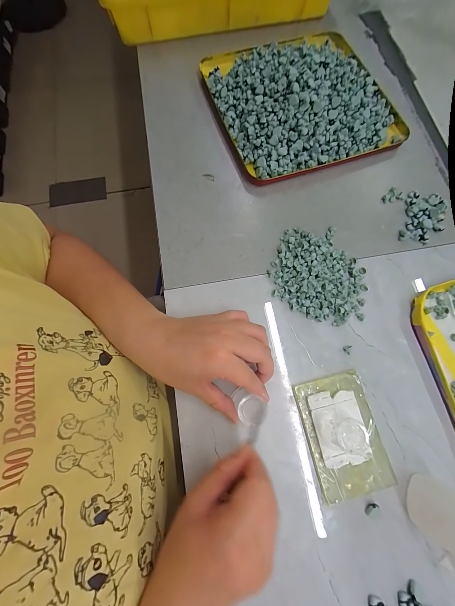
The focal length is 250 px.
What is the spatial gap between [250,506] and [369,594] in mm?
165

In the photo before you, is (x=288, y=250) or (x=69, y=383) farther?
(x=288, y=250)

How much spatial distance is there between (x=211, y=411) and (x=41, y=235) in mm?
272

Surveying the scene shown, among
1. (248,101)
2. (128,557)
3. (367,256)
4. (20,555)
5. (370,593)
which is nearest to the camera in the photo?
(20,555)

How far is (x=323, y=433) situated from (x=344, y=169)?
13.06 inches

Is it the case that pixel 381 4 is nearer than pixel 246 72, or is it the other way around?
pixel 246 72

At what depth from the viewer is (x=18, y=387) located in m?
0.17

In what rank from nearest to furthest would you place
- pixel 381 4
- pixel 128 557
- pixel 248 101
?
pixel 128 557
pixel 248 101
pixel 381 4

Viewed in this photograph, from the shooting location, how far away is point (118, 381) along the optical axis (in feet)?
0.71

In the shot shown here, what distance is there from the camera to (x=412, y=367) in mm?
260

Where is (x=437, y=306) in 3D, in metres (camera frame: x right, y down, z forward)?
(0.234, 0.004, 0.272)

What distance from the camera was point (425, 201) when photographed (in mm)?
314

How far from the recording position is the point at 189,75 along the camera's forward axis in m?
0.37

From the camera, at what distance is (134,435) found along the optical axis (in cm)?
21.3

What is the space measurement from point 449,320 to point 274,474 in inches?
9.81

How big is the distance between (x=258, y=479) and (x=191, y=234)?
10.08 inches

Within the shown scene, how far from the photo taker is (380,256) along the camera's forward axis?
0.30 meters

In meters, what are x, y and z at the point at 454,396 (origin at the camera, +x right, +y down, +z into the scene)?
(0.232, 0.095, 0.248)

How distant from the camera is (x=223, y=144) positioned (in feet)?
1.12

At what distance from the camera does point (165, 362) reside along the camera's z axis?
20.5 centimetres

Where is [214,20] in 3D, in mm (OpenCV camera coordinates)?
(-20, -447, 390)

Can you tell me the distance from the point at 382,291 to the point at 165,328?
0.25 meters

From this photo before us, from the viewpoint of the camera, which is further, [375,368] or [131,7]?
[131,7]
